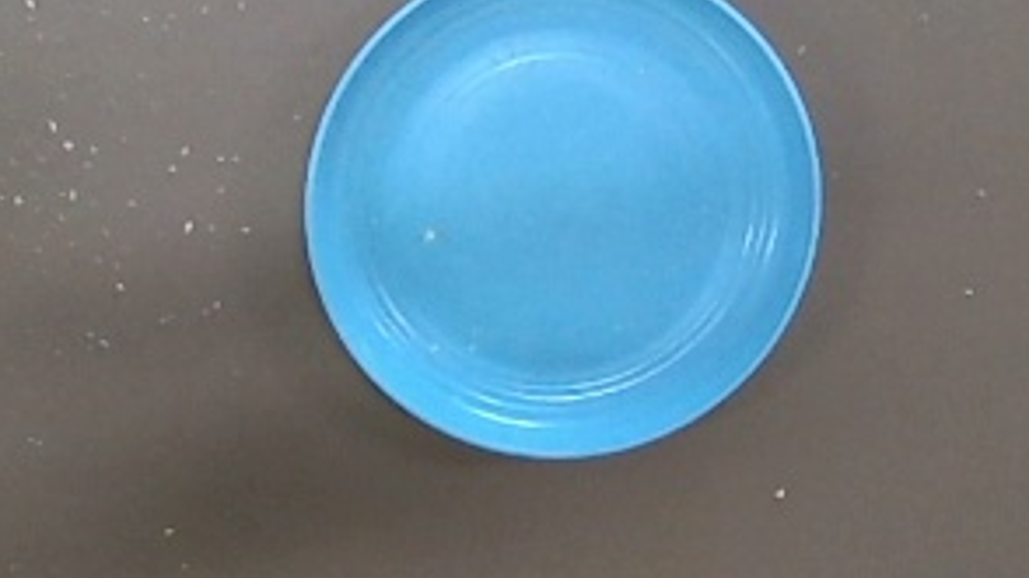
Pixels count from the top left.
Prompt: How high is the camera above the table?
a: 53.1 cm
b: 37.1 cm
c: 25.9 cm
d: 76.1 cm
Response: a

